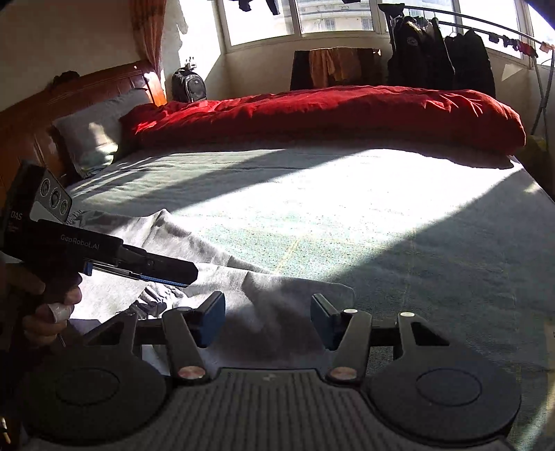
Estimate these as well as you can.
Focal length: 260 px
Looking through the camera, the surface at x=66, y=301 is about 165 millimetres away.
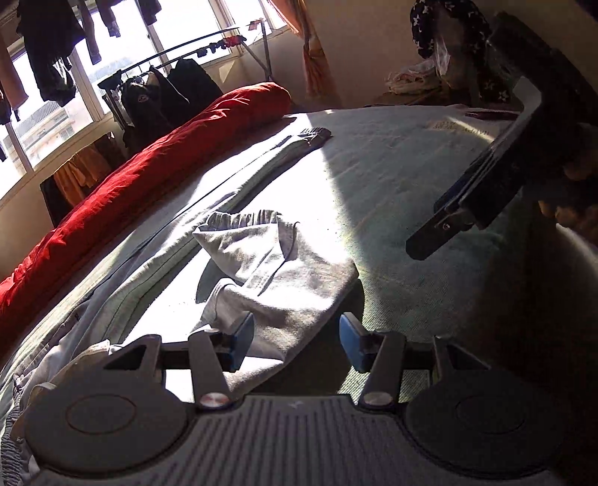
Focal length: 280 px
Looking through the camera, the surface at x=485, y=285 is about 191 millimetres away.
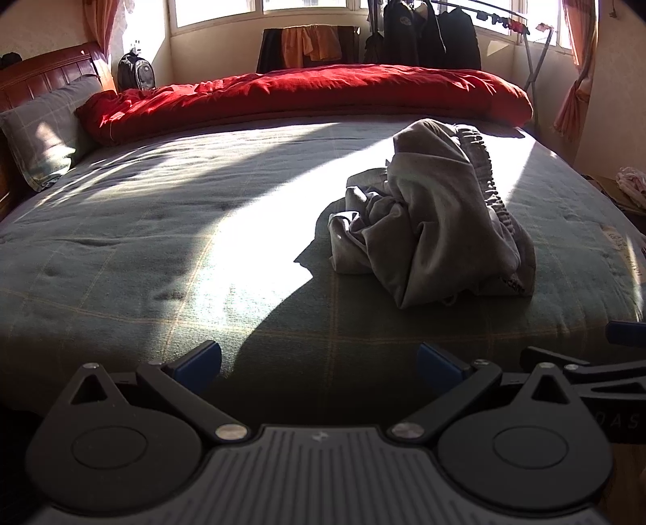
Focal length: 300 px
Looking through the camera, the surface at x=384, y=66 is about 1016 millimetres away.
